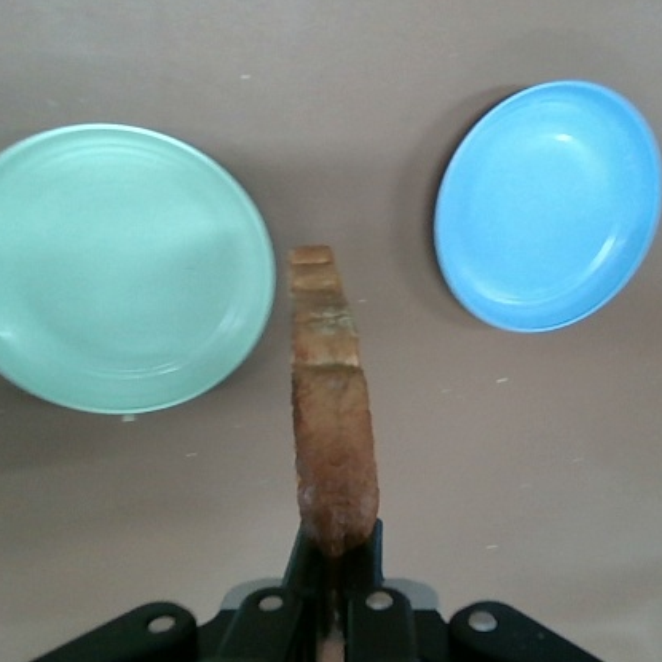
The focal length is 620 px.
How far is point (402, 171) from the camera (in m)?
0.458
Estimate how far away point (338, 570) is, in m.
0.141
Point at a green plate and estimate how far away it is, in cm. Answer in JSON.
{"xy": [109, 257], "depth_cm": 41.2}
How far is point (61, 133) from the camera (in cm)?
36.3
